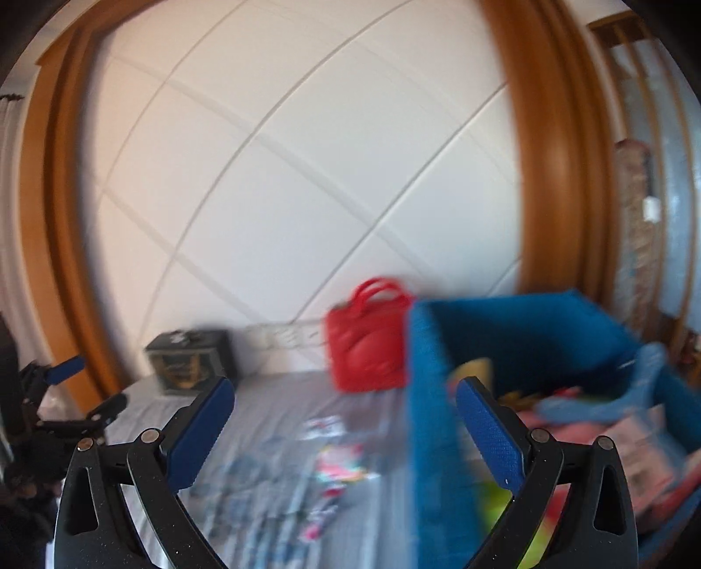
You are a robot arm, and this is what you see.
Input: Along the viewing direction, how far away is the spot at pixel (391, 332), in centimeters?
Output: Close to 62.4 centimeters.
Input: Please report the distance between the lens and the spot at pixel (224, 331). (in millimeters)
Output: 752 millimeters, roughly.
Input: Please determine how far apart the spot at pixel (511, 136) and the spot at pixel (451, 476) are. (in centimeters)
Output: Just about 87.5 centimeters.
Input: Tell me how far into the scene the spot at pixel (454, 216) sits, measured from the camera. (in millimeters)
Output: The camera is 686 millimeters from the spot at pixel (454, 216).
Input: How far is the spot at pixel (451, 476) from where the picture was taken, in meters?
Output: It's about 0.166 meters away.
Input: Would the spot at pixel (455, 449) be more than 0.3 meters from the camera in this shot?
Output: No
